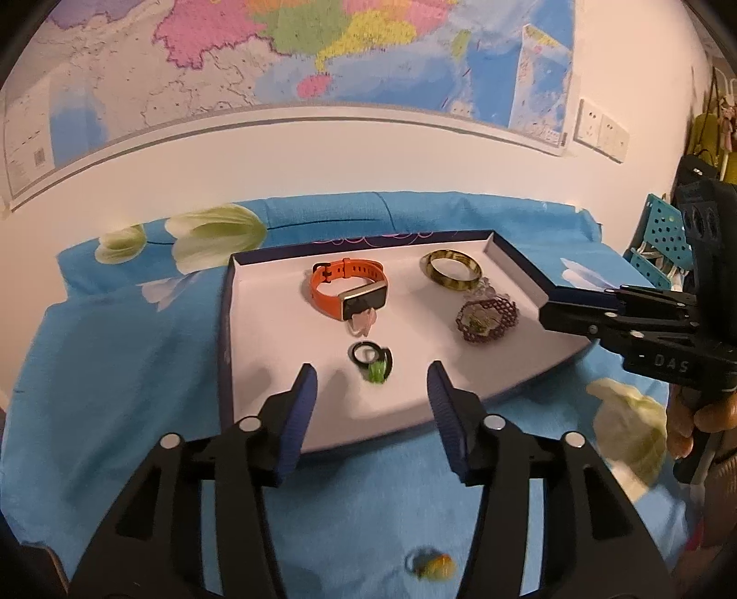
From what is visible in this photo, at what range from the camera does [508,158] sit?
0.359 meters

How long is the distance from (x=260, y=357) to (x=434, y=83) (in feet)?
1.126

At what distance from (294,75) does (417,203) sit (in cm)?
21.6

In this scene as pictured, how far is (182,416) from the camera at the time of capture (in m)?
0.143

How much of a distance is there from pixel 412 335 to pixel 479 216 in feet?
0.816

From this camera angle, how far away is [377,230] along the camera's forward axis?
0.336 metres

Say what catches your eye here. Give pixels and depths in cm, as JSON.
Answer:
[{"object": "tray", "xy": [277, 368], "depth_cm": 18.3}]

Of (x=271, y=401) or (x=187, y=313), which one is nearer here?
(x=271, y=401)

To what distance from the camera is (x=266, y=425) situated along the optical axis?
0.248 ft

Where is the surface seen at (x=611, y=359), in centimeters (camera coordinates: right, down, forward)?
(24.9, 6.4, 20.9)

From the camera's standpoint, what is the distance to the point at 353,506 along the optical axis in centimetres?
12.2

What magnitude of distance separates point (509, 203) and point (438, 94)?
0.207 metres

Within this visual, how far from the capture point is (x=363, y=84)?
247 millimetres

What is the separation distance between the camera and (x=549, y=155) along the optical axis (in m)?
0.372

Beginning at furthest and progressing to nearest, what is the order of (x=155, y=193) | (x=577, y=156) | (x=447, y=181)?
(x=577, y=156)
(x=447, y=181)
(x=155, y=193)

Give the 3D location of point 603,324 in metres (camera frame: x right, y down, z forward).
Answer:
(0.132, 0.016, 0.121)

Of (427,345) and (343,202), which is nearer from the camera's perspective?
(427,345)

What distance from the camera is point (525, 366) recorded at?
20.3 centimetres
